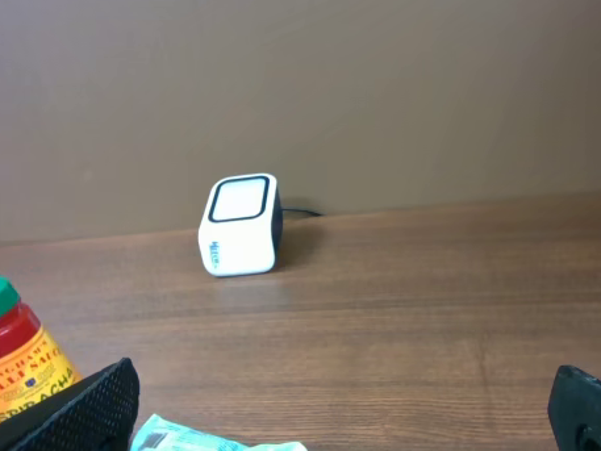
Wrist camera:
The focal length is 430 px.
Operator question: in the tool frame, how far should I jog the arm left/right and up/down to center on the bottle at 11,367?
Left by 0.185 m, down by 0.096 m

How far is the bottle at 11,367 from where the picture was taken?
About 0.234 m

